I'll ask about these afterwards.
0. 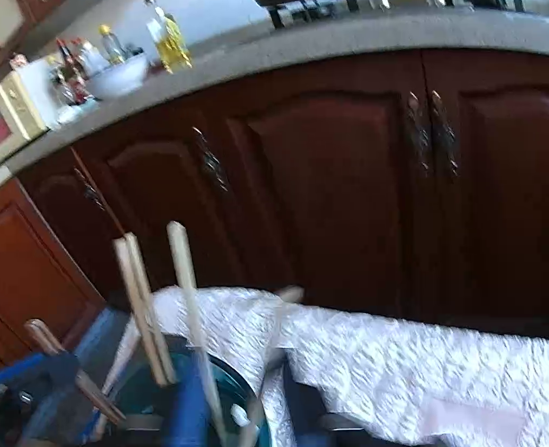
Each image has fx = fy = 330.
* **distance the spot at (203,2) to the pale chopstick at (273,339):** 1.082 metres
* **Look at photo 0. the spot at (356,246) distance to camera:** 0.685 metres
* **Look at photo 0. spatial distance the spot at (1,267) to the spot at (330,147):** 1.035 metres
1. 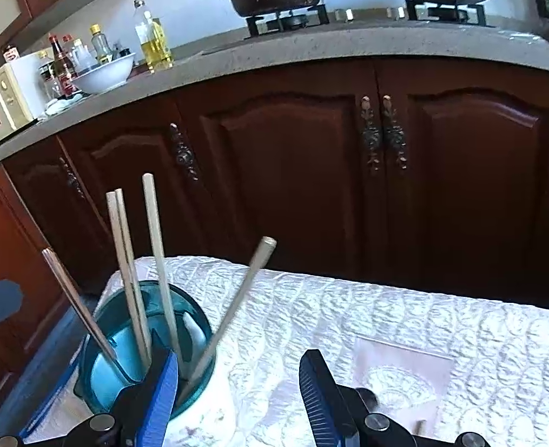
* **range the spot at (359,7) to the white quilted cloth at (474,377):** 1.036 metres
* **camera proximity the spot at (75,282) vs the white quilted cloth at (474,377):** The white quilted cloth at (474,377)
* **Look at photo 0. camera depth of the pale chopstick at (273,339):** 0.308 metres
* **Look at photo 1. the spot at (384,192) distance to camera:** 0.643 metres
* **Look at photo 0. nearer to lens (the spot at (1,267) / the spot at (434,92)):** The spot at (434,92)
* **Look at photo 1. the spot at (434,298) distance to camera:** 0.298 metres
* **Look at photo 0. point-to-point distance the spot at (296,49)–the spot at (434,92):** 0.216 metres
